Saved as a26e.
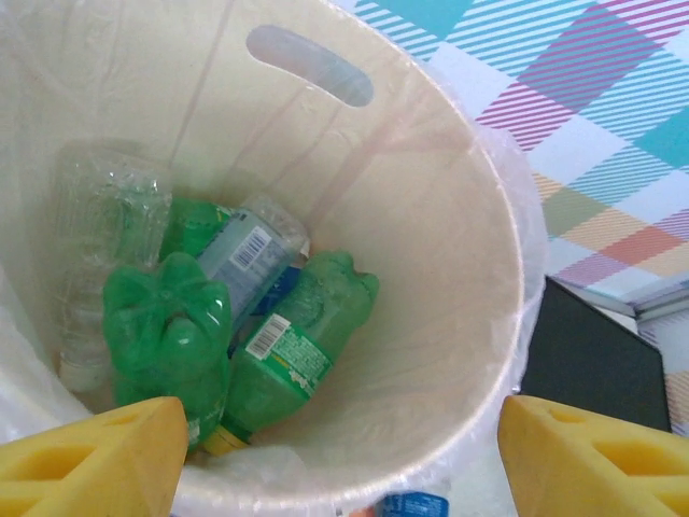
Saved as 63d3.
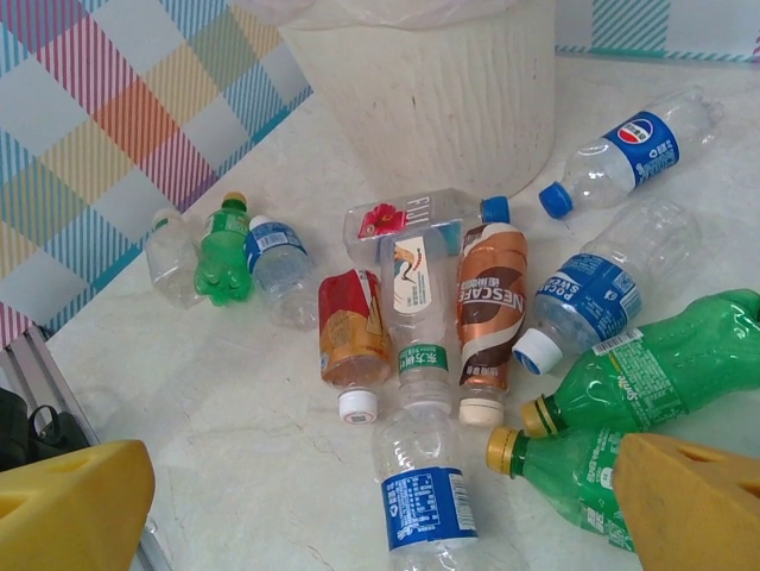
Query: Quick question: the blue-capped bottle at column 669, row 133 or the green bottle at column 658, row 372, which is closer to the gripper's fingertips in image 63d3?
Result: The green bottle.
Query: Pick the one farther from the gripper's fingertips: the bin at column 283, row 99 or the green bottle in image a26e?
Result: The bin.
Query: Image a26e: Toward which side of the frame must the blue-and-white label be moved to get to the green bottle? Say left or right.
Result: Left.
